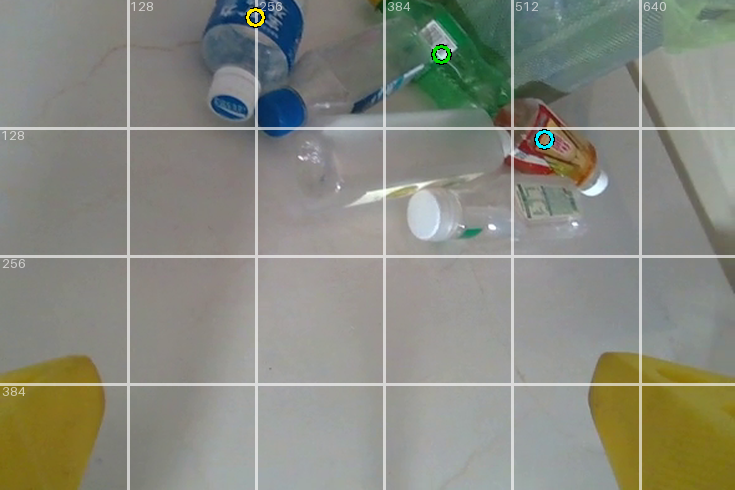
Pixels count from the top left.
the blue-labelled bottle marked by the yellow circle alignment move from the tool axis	Left 2.2 in, up 1.6 in.
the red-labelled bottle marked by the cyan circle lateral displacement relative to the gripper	Right 7.2 in.
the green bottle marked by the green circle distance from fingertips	14.5 in.
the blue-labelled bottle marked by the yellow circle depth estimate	12.2 in.
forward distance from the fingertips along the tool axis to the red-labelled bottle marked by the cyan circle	13.7 in.
